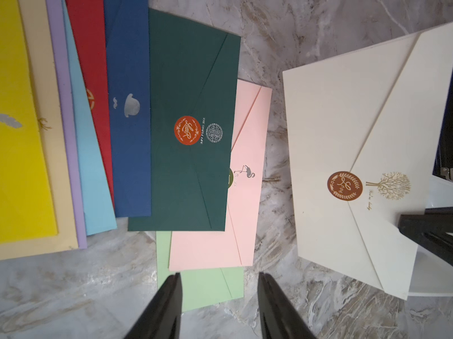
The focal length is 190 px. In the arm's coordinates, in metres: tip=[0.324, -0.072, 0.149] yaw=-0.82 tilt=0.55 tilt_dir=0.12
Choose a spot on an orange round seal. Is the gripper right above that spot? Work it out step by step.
Orange round seal: at (344, 182)
Spot straight below the gripper: (181, 217)
Gap right in the image ≈ 0.144 m
Gap up in the image ≈ 0.039 m
Image right, in the arm's axes = (cos(yaw), sin(yaw)) = (cos(-0.82), sin(-0.82)) = (0.682, -0.731)
Image up, in the arm's axes = (-sin(yaw), cos(yaw)) = (0.731, 0.682)
Move = gap right × image right + gap up × image up = 0.144 × (0.682, -0.731) + 0.039 × (0.731, 0.682) = (0.127, -0.079) m
Goal = tip + move = (0.324, -0.072) + (0.127, -0.079) = (0.451, -0.151) m
Distance to move = √(0.127² + (-0.079)²) = 0.150 m
Lined up (within 0.02 m)? 0.150 ≥ 0.02, so no
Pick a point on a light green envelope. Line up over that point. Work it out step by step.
Light green envelope: at (211, 286)
Spot straight below the gripper: (181, 217)
Gap right in the image ≈ 0.037 m
Gap up in the image ≈ -0.088 m
Image right, in the arm's axes = (cos(yaw), sin(yaw)) = (cos(-0.82), sin(-0.82)) = (0.682, -0.731)
Image up, in the arm's axes = (-sin(yaw), cos(yaw)) = (0.731, 0.682)
Move = gap right × image right + gap up × image up = 0.037 × (0.682, -0.731) + (-0.088) × (0.731, 0.682) = (-0.039, -0.087) m
Goal = tip + move = (0.324, -0.072) + (-0.039, -0.087) = (0.285, -0.159) m
Distance to move = √((-0.039)² + (-0.087)²) = 0.095 m
Already lined up (within 0.02 m)? 0.095 ≥ 0.02, so no
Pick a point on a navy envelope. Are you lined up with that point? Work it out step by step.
Navy envelope: at (126, 13)
Spot straight below the gripper: (181, 217)
Gap right in the image ≈ -0.053 m
Gap up in the image ≈ 0.200 m
Image right, in the arm's axes = (cos(yaw), sin(yaw)) = (cos(-0.82), sin(-0.82)) = (0.682, -0.731)
Image up, in the arm's axes = (-sin(yaw), cos(yaw)) = (0.731, 0.682)
Move = gap right × image right + gap up × image up = -0.053 × (0.682, -0.731) + 0.200 × (0.731, 0.682) = (0.110, 0.175) m
Goal = tip + move = (0.324, -0.072) + (0.110, 0.175) = (0.434, 0.103) m
Distance to move = √(0.110² + 0.175²) = 0.207 m
Lined up (within 0.02 m)? 0.207 ≥ 0.02, so no
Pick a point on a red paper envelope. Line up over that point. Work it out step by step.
Red paper envelope: at (85, 11)
Spot straight below the gripper: (181, 217)
Gap right in the image ≈ -0.088 m
Gap up in the image ≈ 0.193 m
Image right, in the arm's axes = (cos(yaw), sin(yaw)) = (cos(-0.82), sin(-0.82)) = (0.682, -0.731)
Image up, in the arm's axes = (-sin(yaw), cos(yaw)) = (0.731, 0.682)
Move = gap right × image right + gap up × image up = -0.088 × (0.682, -0.731) + 0.193 × (0.731, 0.682) = (0.081, 0.196) m
Goal = tip + move = (0.324, -0.072) + (0.081, 0.196) = (0.405, 0.124) m
Distance to move = √(0.081² + 0.196²) = 0.212 m
Already lined up (within 0.02 m)? 0.212 ≥ 0.02, so no
